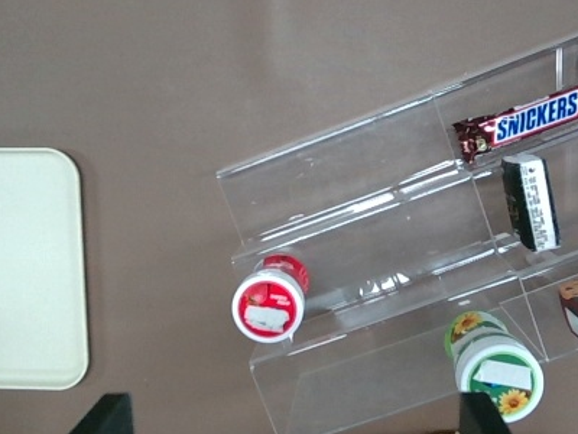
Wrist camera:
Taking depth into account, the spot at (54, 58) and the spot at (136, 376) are 34.0 centimetres apart.
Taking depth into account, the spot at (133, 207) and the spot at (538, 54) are 43.3 centimetres apart.
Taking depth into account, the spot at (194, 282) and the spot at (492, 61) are 37.6 centimetres apart.
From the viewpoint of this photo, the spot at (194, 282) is 61.3 centimetres away.
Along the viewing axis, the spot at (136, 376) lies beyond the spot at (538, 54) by 10.1 centimetres.
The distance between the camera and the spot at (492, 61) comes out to 54.1 centimetres.
